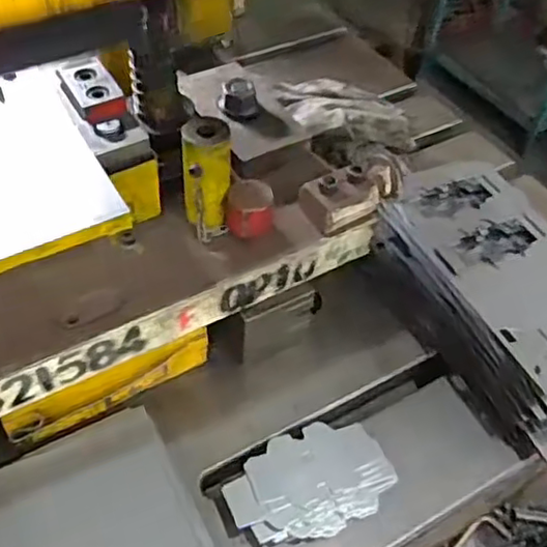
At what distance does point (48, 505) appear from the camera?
0.489 meters

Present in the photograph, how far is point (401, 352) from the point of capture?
697 mm

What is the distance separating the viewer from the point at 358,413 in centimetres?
62.5

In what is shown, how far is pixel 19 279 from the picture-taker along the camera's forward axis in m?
0.543

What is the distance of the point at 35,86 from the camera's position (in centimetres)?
56.5

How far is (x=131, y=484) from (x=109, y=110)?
0.306m

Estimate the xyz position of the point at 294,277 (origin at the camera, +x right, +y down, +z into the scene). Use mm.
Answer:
(19, 3, 602)

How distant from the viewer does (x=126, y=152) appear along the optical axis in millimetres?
530

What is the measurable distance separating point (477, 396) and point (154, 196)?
14.29 inches

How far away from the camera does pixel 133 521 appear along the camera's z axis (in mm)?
505

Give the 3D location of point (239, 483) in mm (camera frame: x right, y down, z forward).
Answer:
(-28, 173, 547)

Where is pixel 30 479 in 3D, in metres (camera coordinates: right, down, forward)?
(-0.183, 0.155, 0.489)

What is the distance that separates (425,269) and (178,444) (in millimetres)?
295

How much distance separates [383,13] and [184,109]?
1389 mm

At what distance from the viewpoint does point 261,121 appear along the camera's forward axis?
661 mm

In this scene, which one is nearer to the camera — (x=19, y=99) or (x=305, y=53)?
(x=19, y=99)

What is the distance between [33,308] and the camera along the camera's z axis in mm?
529

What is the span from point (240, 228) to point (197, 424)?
0.628ft

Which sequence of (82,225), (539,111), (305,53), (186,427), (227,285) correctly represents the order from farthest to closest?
(539,111)
(305,53)
(186,427)
(227,285)
(82,225)

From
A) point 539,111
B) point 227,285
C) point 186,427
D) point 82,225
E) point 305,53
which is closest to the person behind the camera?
point 82,225

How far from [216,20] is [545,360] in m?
0.397

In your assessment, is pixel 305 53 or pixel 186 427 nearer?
pixel 186 427

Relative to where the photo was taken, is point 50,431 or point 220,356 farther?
point 220,356
